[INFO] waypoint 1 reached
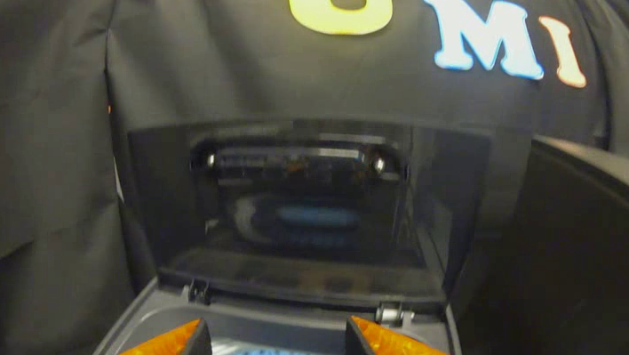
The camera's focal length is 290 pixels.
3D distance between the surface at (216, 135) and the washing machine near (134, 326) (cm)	26.8
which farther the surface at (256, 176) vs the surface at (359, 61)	surface at (359, 61)
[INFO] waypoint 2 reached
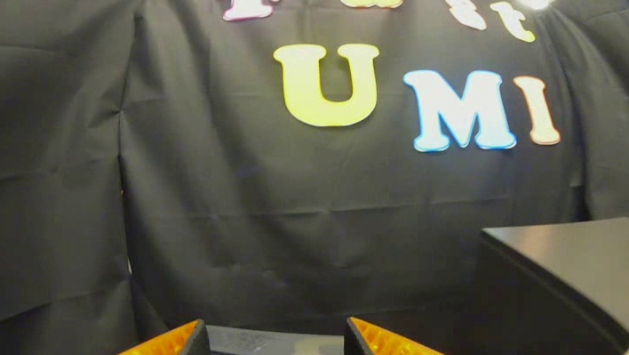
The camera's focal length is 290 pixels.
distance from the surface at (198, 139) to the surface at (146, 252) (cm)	40.7
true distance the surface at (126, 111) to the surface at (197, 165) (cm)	29.0
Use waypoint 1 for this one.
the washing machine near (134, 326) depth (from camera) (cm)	24.8
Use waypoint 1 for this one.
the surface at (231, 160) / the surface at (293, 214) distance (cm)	8.4
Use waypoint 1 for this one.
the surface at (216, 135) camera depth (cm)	25.7
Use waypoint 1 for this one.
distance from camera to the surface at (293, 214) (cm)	27.9
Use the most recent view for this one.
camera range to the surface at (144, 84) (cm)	72.9
